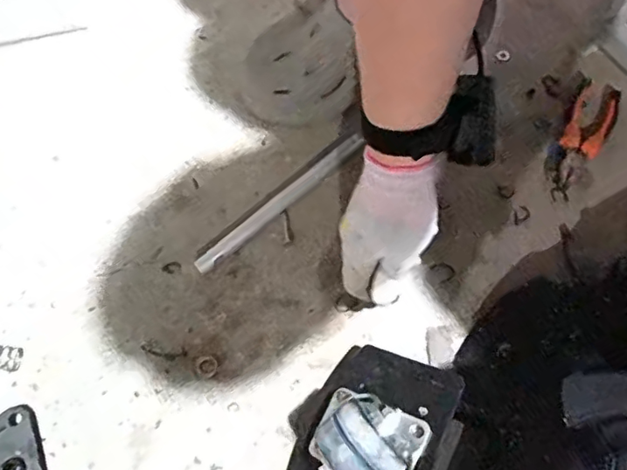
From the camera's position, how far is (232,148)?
685 mm

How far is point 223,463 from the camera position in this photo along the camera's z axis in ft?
1.74

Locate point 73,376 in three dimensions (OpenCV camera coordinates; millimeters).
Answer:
(-246, 145, 565)

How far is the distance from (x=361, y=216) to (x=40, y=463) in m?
0.38

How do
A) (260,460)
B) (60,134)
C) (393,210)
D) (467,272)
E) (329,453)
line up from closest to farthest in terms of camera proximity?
(329,453)
(393,210)
(260,460)
(467,272)
(60,134)

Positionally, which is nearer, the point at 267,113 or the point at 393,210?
the point at 393,210

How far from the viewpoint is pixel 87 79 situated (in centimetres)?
73.1

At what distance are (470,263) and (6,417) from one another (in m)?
0.49

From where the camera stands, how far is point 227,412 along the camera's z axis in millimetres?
547

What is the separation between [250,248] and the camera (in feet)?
2.02

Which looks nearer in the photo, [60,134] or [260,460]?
[260,460]

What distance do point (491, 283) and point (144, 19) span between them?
0.59 meters

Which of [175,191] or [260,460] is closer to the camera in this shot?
[260,460]

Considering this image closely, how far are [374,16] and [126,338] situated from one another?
41.0 centimetres

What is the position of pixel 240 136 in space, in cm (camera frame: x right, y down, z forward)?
(-9.1, -12.2, 68.7)

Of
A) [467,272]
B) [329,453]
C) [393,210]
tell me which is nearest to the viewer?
[329,453]

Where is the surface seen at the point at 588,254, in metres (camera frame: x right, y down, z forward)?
(0.283, 0.020, 0.581)

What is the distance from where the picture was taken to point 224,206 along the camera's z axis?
63.0 centimetres

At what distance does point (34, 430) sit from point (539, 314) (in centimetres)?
50.6

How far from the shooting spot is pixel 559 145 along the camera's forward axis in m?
0.64

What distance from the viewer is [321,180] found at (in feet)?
2.10

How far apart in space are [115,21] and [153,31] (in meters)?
0.05

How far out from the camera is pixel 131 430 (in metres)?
0.54
